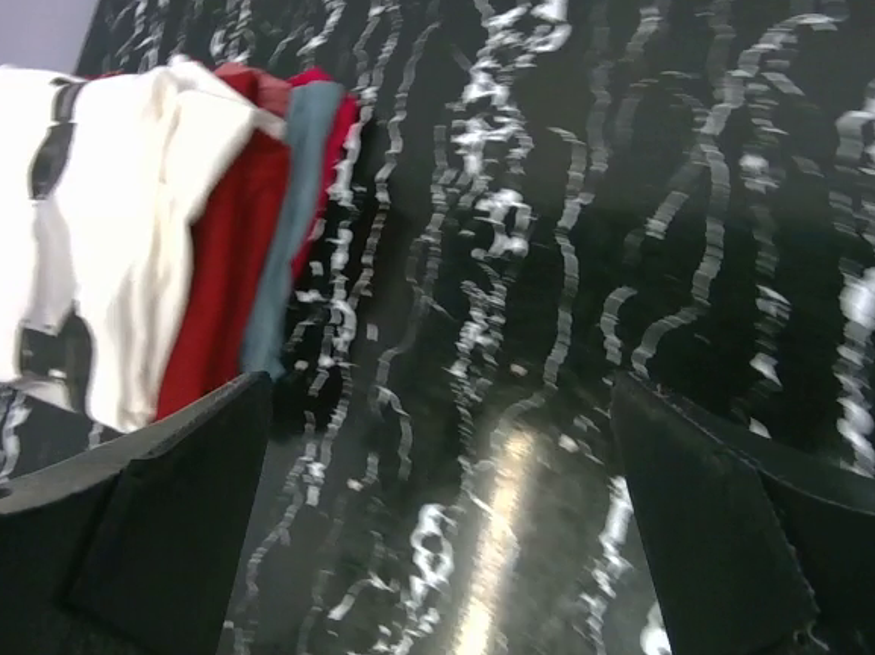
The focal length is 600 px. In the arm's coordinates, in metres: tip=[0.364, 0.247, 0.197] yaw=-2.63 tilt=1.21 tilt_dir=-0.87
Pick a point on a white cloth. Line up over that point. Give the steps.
White cloth: pixel (158, 134)
Spot straight below the gripper: (603, 439)
Error right in the image ≈ -0.206 m
Error up in the image ≈ 0.168 m
Image right, in the arm's axes = (cos(yaw), sin(yaw)) = (cos(-2.63), sin(-2.63)) = (-0.872, -0.490)
Image up, in the arm's axes = (-sin(yaw), cos(yaw)) = (0.490, -0.872)
Move = error right × image right + error up × image up = -0.206 × (-0.872, -0.490) + 0.168 × (0.490, -0.872) = (0.262, -0.046) m
New position = tip + move = (0.364, 0.247) + (0.262, -0.046) = (0.626, 0.201) m
Length of the move = √(0.262² + (-0.046)²) = 0.266 m
Lined up before the move (within 0.02 m)? 0.266 ≥ 0.02, so no
